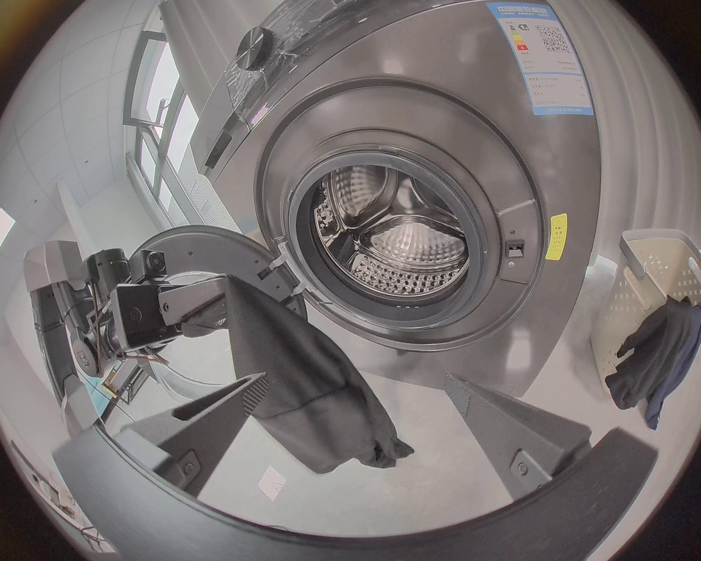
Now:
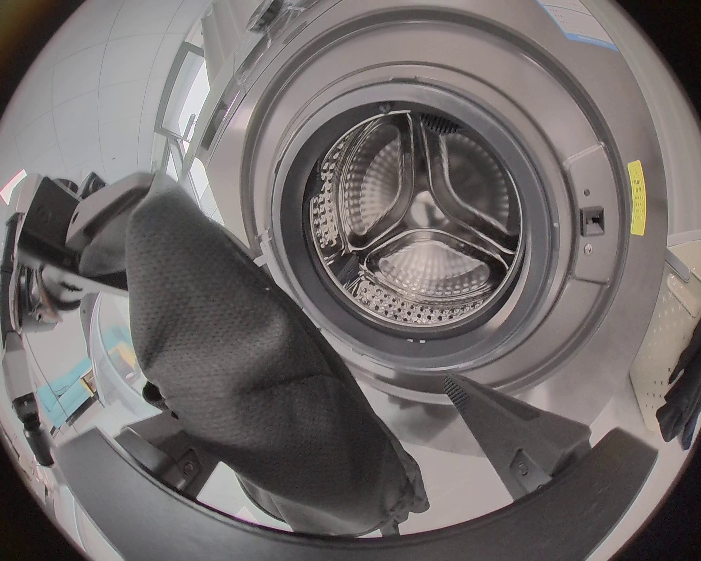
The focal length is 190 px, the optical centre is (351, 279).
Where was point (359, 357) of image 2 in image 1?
[361, 321]
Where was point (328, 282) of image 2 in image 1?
[332, 265]
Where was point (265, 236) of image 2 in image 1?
[281, 240]
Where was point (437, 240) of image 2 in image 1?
[419, 222]
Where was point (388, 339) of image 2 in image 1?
[382, 307]
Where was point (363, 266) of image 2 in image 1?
[357, 242]
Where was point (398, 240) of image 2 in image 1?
[387, 221]
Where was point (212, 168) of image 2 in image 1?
[221, 184]
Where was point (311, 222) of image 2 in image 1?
[316, 222]
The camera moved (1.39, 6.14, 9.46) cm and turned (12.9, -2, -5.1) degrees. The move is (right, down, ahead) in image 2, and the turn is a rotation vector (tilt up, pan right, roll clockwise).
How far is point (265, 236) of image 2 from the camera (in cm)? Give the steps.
In image 1: (281, 240)
Lens distortion: small
Without the rotation = (281, 240) rotated by (-12.9, 2, 5.1) degrees = (292, 278)
Shift in y = 278 − 236 = 42 px
Pixels from centre = 278 − 279 = -1 px
Depth = (focal length × move down − pixels from centre × move ahead) ÷ shift = (190 × 6.14 − (-1) × 9.46) ÷ 42 = (1166.6 − (-9.46)) ÷ 42 = 1176.06 ÷ 42 = 28.0 cm
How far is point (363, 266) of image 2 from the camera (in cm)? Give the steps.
In image 1: (357, 242)
Lens distortion: small
Without the rotation = (357, 242) rotated by (-12.9, 2, 5.1) degrees = (365, 286)
Shift in y = 286 − 266 = 20 px
Pixels from centre = 286 − 279 = 7 px
Depth = (focal length × move down − pixels from centre × move ahead) ÷ shift = (190 × 6.14 − 7 × 9.46) ÷ 20 = (1166.6 − 66.22) ÷ 20 = 1100.38 ÷ 20 = 55.0 cm
